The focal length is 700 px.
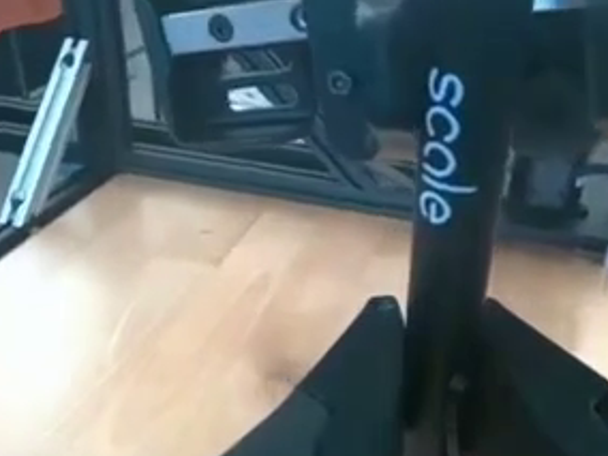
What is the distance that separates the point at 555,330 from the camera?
0.406m

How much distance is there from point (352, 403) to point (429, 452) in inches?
1.13

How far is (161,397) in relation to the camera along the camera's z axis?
1.167 feet

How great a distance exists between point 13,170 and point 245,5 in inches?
19.50

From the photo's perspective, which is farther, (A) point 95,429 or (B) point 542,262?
(B) point 542,262

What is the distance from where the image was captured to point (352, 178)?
0.531 m

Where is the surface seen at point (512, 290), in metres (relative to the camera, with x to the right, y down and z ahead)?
(0.139, 0.041, 0.442)

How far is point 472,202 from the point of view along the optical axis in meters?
0.084

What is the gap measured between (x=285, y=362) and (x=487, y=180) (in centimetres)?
30.9

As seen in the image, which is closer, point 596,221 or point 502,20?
point 502,20

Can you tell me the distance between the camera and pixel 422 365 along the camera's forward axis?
0.089 m

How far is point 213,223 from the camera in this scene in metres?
0.515

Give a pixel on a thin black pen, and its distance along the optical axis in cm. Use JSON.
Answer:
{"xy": [448, 159], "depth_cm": 8.3}

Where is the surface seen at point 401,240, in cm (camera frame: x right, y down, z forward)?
(7.3, 0.9, 49.8)

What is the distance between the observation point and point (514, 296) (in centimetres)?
43.7

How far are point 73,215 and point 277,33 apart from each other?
1.369 ft

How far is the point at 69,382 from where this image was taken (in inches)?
14.36

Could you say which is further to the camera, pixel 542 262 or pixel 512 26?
pixel 542 262
